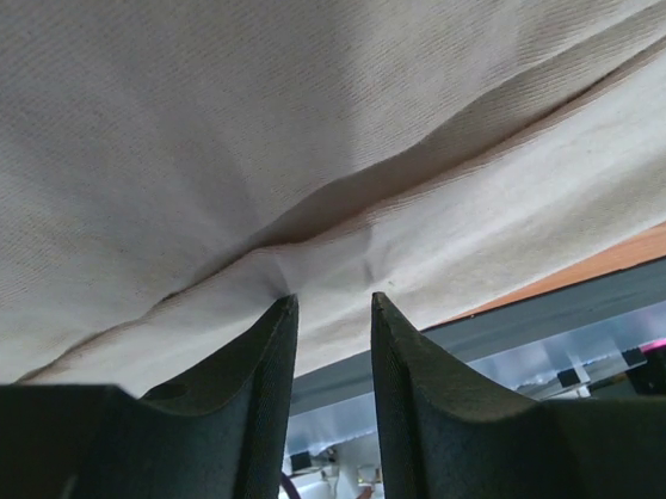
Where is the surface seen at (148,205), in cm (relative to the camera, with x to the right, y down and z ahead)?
(-3.4, -0.8, 8.7)

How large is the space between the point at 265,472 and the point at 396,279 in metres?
0.082

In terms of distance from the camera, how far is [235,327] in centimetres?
15.0

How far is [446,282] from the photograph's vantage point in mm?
172

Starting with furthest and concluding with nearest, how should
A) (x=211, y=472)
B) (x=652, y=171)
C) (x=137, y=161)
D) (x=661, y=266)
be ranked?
(x=661, y=266), (x=652, y=171), (x=137, y=161), (x=211, y=472)

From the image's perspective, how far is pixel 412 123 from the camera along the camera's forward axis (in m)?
0.084

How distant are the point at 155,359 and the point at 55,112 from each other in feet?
0.367

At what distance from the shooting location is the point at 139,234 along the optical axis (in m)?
0.095

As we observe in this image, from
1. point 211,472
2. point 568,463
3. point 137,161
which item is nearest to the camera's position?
point 568,463

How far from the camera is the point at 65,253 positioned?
3.62 inches

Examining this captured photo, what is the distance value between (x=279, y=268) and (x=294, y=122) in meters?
0.049

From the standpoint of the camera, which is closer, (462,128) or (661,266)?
(462,128)

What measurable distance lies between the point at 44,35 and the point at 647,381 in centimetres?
400.6

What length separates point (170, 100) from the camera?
0.218 feet

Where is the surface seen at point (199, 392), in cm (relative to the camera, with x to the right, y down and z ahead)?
(-2.0, 2.2, 7.2)

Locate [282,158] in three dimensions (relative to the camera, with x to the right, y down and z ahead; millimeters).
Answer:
(-9, -17, 84)

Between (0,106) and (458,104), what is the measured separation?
0.232 ft

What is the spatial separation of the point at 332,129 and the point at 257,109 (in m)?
0.014

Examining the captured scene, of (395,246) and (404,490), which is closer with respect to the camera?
(404,490)

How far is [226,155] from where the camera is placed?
0.080 metres

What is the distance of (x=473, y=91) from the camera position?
8.2 cm

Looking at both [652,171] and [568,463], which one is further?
[652,171]

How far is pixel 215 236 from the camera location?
10.3 centimetres
